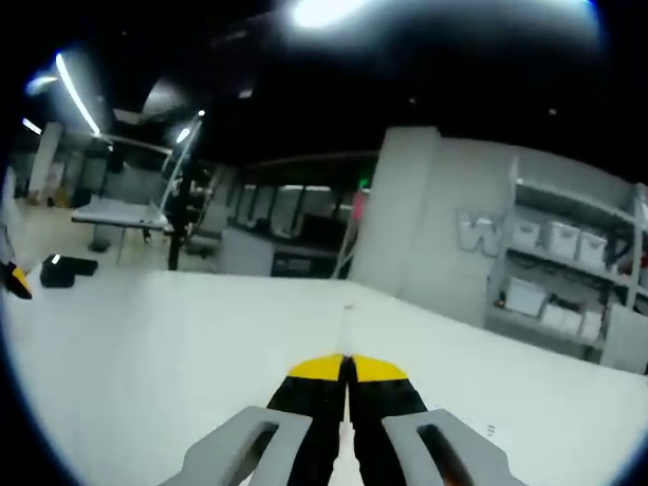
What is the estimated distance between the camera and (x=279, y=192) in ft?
14.39

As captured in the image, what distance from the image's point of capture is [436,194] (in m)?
2.68

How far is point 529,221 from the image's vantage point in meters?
1.76

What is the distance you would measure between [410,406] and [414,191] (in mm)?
2954

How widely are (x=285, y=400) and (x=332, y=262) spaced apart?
2797 millimetres

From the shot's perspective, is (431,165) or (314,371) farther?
(431,165)

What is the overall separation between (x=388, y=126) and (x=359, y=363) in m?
3.54

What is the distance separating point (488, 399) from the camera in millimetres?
227

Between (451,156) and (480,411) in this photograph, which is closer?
(480,411)

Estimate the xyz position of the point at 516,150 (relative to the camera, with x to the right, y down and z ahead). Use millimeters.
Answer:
(2558, -1304, 1992)

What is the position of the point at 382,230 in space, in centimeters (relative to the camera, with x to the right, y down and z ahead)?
(76.0, -16.2, 286.6)

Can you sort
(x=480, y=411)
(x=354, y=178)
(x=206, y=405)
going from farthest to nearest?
(x=354, y=178), (x=480, y=411), (x=206, y=405)

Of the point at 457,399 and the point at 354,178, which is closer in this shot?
the point at 457,399

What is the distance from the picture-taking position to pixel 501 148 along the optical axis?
213.0 cm

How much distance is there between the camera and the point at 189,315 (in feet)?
1.09

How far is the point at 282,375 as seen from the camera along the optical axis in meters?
0.26

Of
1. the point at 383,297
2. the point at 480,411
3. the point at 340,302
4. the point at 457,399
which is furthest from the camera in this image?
the point at 383,297

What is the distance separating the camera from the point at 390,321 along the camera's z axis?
0.59m

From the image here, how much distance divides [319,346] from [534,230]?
7.820 ft

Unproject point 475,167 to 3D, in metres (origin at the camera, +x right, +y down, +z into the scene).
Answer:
(1.996, -1.043, 2.378)

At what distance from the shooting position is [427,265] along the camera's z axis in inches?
104.65

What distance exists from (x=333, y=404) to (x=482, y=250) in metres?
2.97

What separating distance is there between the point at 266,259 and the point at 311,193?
7.026 feet
